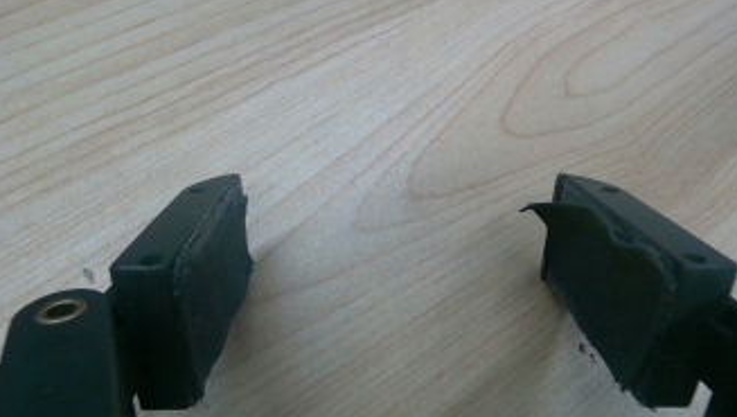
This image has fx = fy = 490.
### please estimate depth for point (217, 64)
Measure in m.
approximately 0.134 meters

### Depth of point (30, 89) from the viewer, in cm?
approximately 12.9 centimeters

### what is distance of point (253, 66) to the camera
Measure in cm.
approximately 13.3 centimeters

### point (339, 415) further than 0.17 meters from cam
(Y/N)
N

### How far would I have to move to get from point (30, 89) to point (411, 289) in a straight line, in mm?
approximately 113 millimeters

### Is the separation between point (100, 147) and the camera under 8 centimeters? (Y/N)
N

